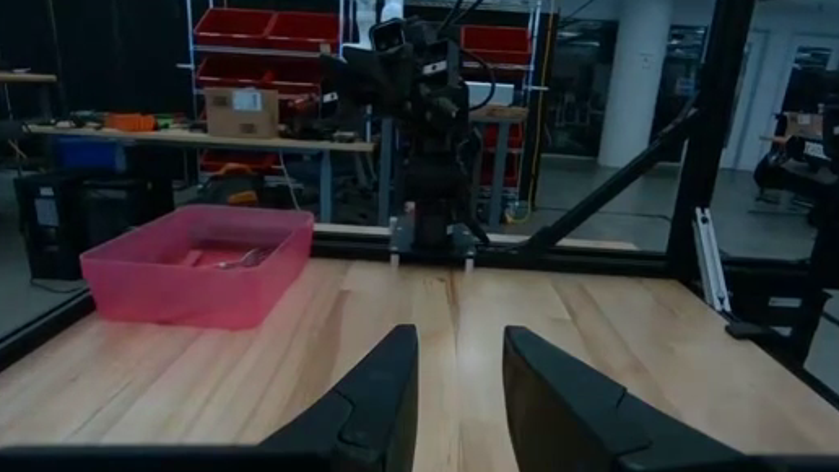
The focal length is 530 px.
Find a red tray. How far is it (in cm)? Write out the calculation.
Location: (231, 28)
Endpoints: (195, 27), (269, 27)
Size in the image = 269 - 195 = 74 px
True size ≈ 51.2 cm
Distance from the camera = focal length × true size / size in the image = 530 × 51.2 / 74 = 366.7 cm
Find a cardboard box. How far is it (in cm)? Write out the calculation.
Location: (243, 106)
Endpoints: (207, 113), (277, 113)
Size in the image = 277 - 207 = 70 px
True size ≈ 34.6 cm
Distance from the camera = focal length × true size / size in the image = 530 × 34.6 / 70 = 262.0 cm
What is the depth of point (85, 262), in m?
0.51
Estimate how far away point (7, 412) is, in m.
0.39
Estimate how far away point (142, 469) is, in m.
0.04
